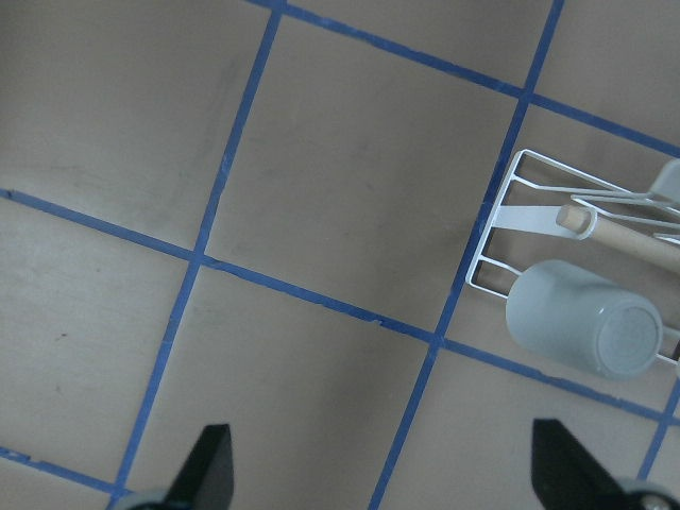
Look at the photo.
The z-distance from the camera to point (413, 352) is 47.0 cm.
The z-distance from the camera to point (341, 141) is 45.2 cm.
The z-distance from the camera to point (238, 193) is 45.4 cm.
